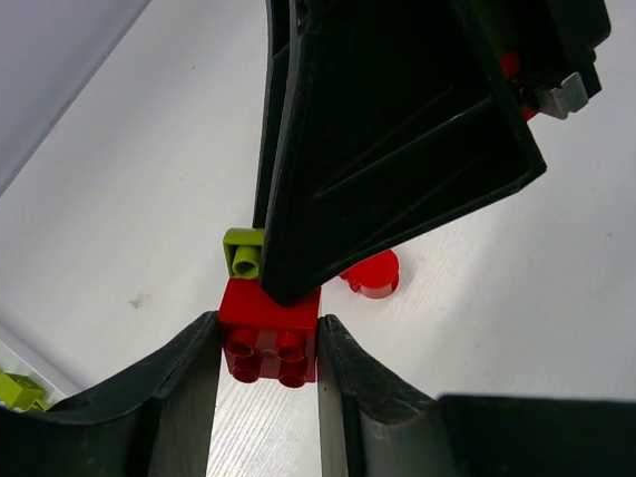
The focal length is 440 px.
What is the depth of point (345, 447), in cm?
7.0
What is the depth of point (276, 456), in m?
0.352
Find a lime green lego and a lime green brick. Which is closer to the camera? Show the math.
Lime green lego: pixel (243, 242), depth ≈ 13.8 cm
Lime green brick: pixel (17, 390), depth ≈ 39.2 cm
Comparison: 13.8 < 39.2
Answer: lime green lego
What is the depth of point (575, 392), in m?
0.315
